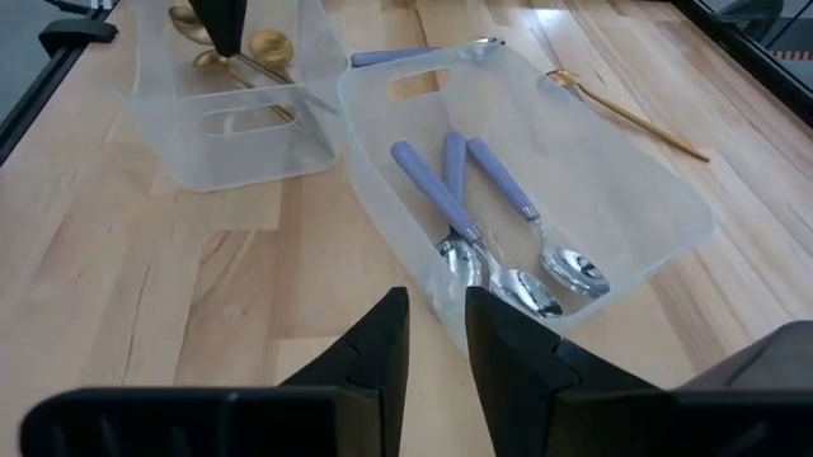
The silver spoon seen at (x=515, y=286) is located 15.8 cm from the end effector's fingertips.
The gold spoon seen at (x=568, y=76) lies ahead of the gripper tips, along the gripper axis, by 39.0 cm.
I need to move sideways to line up with the gold spoon seen at (x=568, y=76), and the move is 16.9 cm to the right.
Seen from the hand camera, aiming at the gold spoon seen at (x=568, y=76) calls for a shift up.
